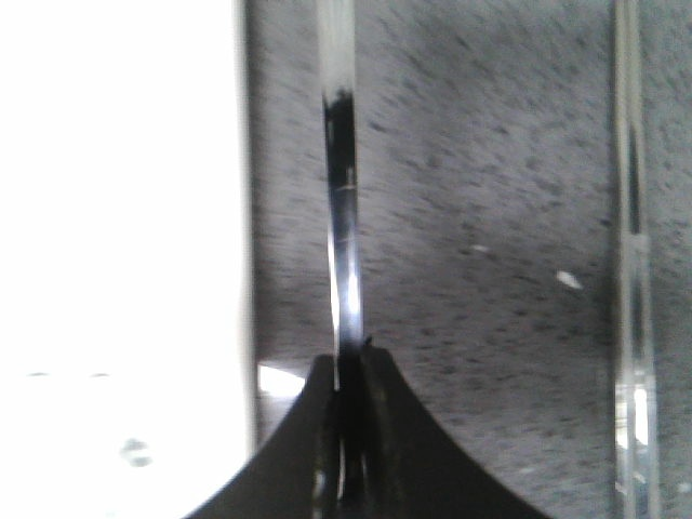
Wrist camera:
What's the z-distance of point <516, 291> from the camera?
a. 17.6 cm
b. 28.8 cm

a

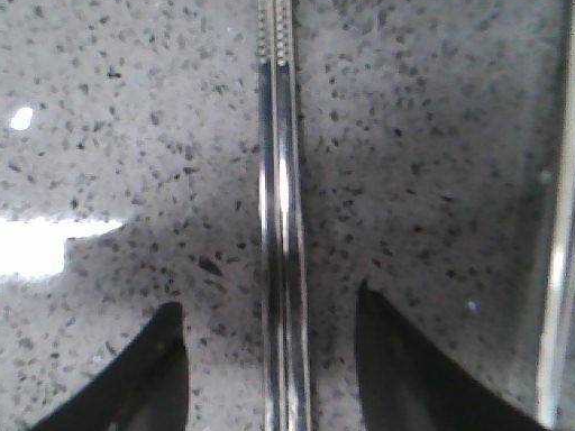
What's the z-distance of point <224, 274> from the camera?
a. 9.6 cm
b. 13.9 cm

b

